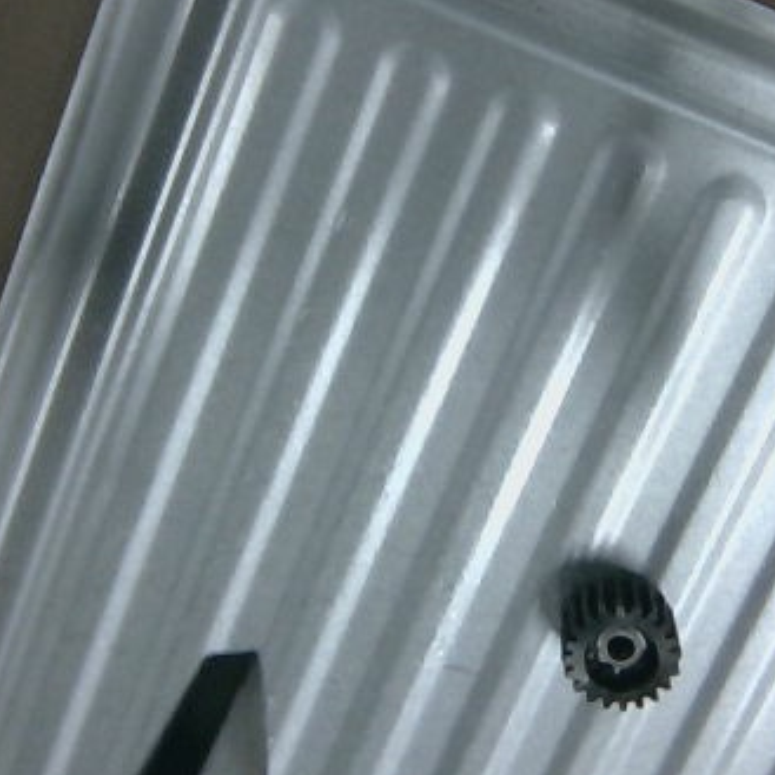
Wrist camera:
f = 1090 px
Operator: State whether the ribbed metal tray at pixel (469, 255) appears left or right of the gripper.
Robot: left
Operator: From the fingertips, how far forward (along the gripper axis) is the small black gear?
Robot: 3.7 cm
Operator: Would moving the gripper 6.7 cm in its pointing direction leave it still before the ribbed metal tray?
Robot: no
Operator: Where is the small black gear left-right relative to the gripper fingers, and how far?
Robot: right 0.9 cm
